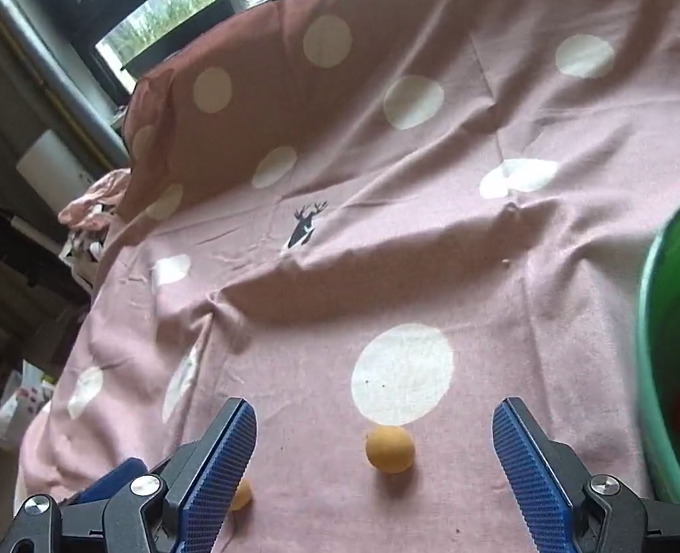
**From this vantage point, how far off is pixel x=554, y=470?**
7.3 cm

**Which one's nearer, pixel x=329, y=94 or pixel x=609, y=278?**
Pixel x=609, y=278

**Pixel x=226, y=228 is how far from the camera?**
46.6 cm

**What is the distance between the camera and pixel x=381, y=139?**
41.4 cm

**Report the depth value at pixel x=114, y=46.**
108.2 cm

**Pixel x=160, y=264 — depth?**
47.3 cm

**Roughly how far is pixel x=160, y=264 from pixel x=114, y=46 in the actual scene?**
112.7 cm

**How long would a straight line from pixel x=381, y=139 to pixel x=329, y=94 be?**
13.0 cm

